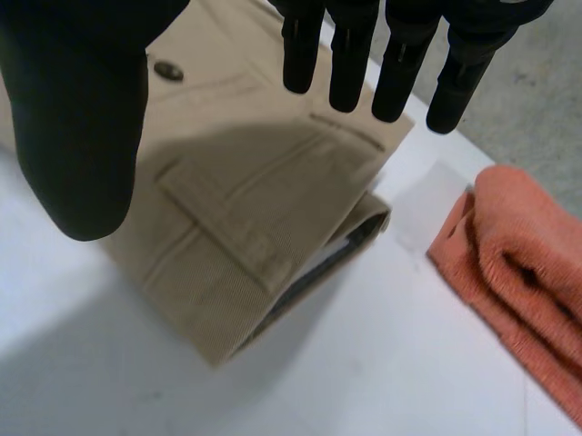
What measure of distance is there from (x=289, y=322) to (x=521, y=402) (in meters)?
0.159

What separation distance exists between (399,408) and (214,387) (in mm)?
92

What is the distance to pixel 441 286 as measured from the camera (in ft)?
0.819

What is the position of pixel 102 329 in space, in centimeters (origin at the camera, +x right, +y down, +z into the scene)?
(-6.7, 4.1, 12.8)

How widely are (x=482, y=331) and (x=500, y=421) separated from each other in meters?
0.058

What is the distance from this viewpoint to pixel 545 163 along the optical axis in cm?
52.9

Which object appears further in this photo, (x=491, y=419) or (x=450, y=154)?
(x=450, y=154)

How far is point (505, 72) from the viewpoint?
1.669ft

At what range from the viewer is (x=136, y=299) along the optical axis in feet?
0.461

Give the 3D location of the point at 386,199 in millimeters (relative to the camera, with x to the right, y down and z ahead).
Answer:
(79, -13, 291)

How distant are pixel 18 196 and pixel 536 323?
0.942 feet

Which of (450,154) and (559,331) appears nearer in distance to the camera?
(559,331)

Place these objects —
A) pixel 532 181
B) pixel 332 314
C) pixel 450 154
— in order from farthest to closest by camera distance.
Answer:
pixel 450 154 → pixel 532 181 → pixel 332 314

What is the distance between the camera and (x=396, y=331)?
0.200 metres

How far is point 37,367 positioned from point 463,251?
0.799ft

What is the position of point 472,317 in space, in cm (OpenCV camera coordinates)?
(12.6, 7.0, 24.4)

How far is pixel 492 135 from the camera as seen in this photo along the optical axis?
0.549 m

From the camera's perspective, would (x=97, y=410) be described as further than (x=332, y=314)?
No

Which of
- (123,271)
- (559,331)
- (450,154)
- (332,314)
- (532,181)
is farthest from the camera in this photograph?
(450,154)

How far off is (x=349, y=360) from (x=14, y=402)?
0.426 ft

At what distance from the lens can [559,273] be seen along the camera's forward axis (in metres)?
0.208

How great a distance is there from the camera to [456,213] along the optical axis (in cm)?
33.1

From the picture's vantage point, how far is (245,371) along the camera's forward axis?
144 mm
